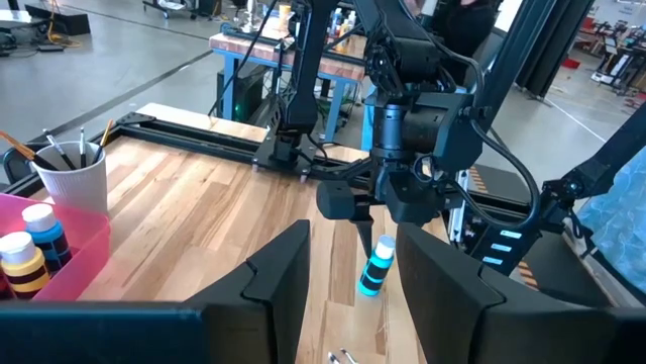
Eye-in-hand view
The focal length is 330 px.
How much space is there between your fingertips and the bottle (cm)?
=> 37.1
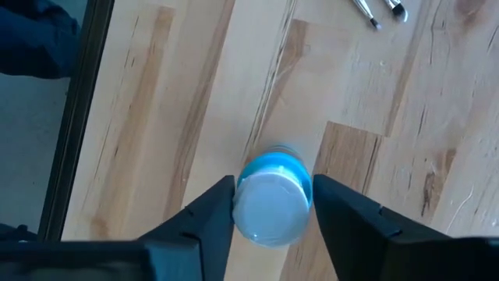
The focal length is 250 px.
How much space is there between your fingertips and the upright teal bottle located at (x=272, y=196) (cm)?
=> 2.3
